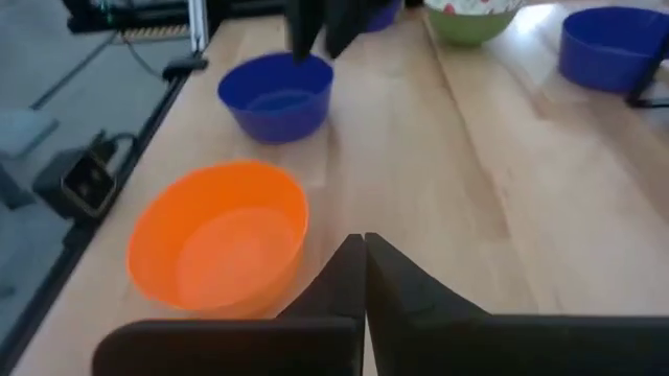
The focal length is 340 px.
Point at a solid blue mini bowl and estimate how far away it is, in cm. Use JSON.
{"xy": [273, 90], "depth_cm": 39.7}
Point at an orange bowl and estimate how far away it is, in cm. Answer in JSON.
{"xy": [214, 250], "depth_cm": 25.9}
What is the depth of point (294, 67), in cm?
38.5
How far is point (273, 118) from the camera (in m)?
0.313
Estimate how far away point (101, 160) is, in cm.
30.1
